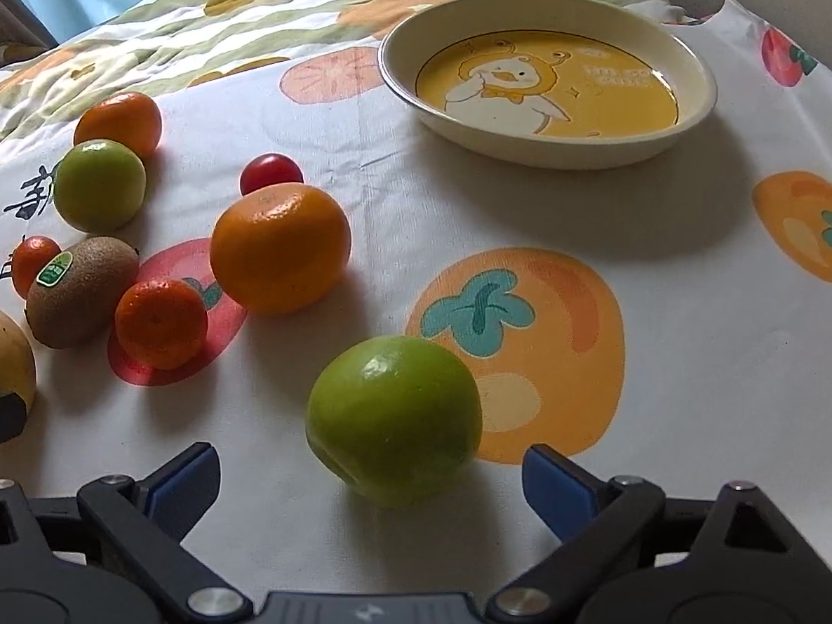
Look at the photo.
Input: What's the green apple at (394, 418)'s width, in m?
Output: 0.051 m
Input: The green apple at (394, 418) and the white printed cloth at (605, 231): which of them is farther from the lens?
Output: the white printed cloth
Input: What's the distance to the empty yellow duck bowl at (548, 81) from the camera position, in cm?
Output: 28.9 cm
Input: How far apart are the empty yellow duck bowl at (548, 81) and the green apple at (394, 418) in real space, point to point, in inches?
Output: 10.0 in
